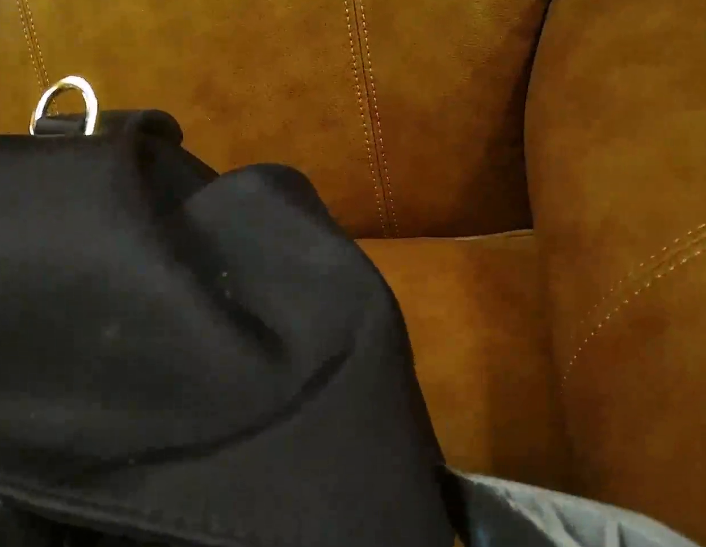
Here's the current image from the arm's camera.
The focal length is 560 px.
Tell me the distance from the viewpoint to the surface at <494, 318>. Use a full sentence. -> The surface at <494, 318> lies at roughly 36.4 centimeters from the camera.
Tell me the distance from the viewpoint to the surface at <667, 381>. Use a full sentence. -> The surface at <667, 381> lies at roughly 19.6 centimeters from the camera.
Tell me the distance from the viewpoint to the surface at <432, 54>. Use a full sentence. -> The surface at <432, 54> lies at roughly 41.3 centimeters from the camera.
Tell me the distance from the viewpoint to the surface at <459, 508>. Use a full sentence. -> The surface at <459, 508> lies at roughly 10.8 centimeters from the camera.
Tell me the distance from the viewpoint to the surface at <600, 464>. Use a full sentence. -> The surface at <600, 464> lies at roughly 21.8 centimeters from the camera.
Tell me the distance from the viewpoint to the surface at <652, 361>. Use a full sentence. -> The surface at <652, 361> lies at roughly 20.6 centimeters from the camera.
